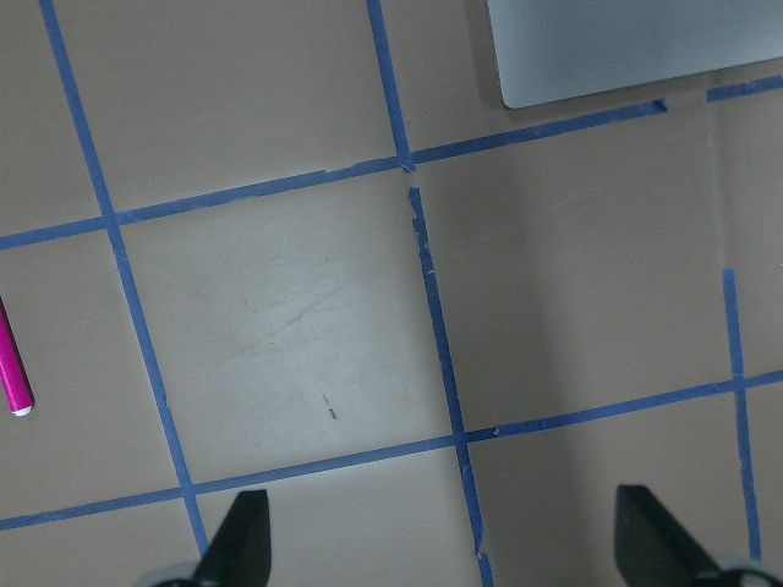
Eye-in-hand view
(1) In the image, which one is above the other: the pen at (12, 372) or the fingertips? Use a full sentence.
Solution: In the image, the pen at (12, 372) is above the fingertips.
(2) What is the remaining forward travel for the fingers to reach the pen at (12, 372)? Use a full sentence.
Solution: Only counting the approach direction, the pen at (12, 372) is forward of the fingertip plane by 11.8 inches.
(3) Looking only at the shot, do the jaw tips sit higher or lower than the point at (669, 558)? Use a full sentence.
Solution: In the shot, the jaw tips appear higher than the point at (669, 558).
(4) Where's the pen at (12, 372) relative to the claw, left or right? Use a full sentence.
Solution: With the gripper as reference, the pen at (12, 372) sits to the left.
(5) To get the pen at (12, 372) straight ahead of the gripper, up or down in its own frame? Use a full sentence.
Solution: For pointing at the pen at (12, 372), the required vertical shift in the gripper's own frame is down.
